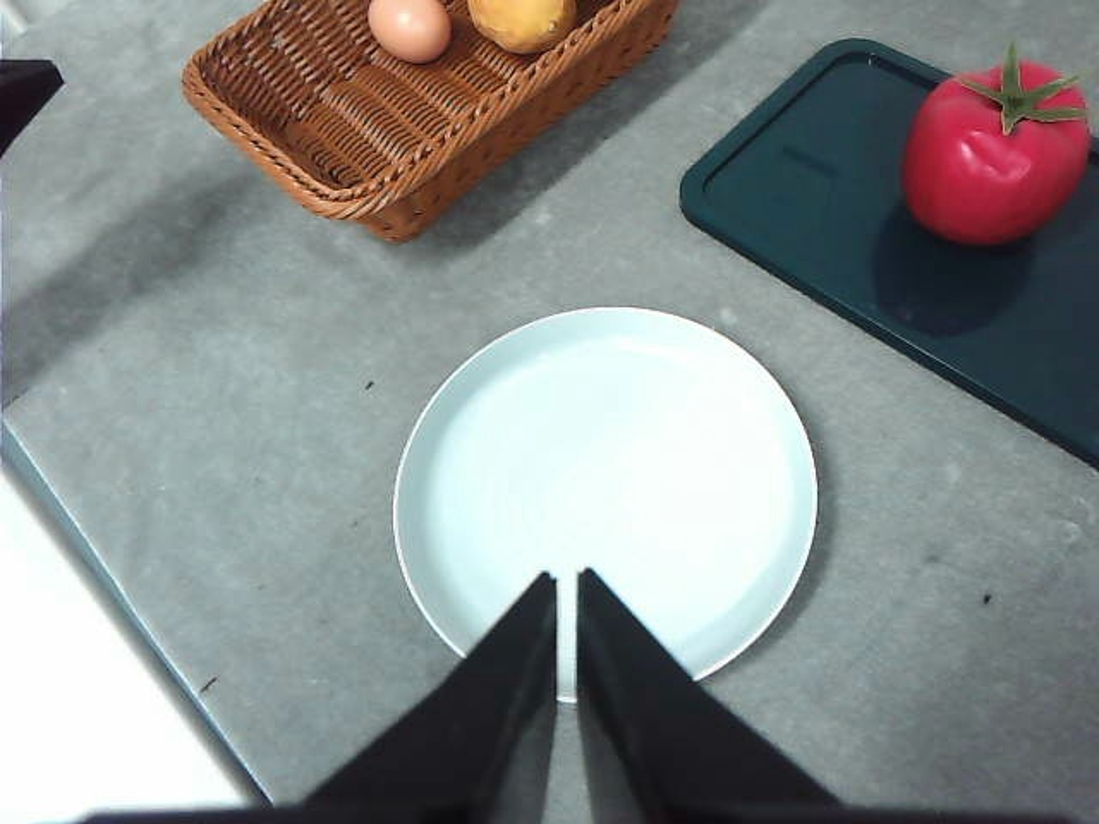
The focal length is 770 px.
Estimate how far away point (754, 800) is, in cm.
6.6
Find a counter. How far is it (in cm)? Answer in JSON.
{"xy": [225, 431], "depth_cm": 41.0}
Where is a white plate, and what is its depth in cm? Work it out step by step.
Position in the image: (605, 483)
Edges: (395, 536), (815, 463)
Size in the image = √((815 − 395)² + (536 − 463)²) = 426 px
Real size ≈ 18.6 cm
Distance = focal length × real size ÷ size in the image = 770 × 18.6 ÷ 426 = 33.6 cm
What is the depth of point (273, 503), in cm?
38.5
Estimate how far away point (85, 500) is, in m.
0.404
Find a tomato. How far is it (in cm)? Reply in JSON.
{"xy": [995, 153], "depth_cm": 33.1}
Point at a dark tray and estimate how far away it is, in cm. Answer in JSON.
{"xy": [807, 191], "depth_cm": 41.7}
